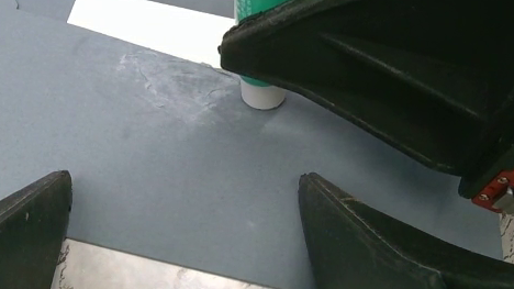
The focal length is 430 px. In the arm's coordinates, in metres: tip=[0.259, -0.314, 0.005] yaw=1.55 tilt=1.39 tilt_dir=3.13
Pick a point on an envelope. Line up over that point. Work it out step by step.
Envelope: pixel (185, 174)
Spot straight below the gripper: (184, 189)
Offset right in the picture ≈ 0.000 m
Offset up in the picture ≈ 0.005 m
Picture right, in the arm's axes = (cos(yaw), sin(yaw)) = (cos(1.55), sin(1.55)) = (0.021, 1.000)
Picture up, in the arm's axes = (-sin(yaw), cos(yaw)) = (-1.000, 0.021)
Move = offset right × picture right + offset up × picture up = 0.000 × (0.021, 1.000) + 0.005 × (-1.000, 0.021) = (-0.005, 0.000) m
Goal = tip + move = (0.259, -0.314) + (-0.005, 0.000) = (0.254, -0.314) m
Length of the move = √((-0.005)² + 0.000²) = 0.005 m
Lined up before moving (within 0.02 m)? 0.005 < 0.02, so yes
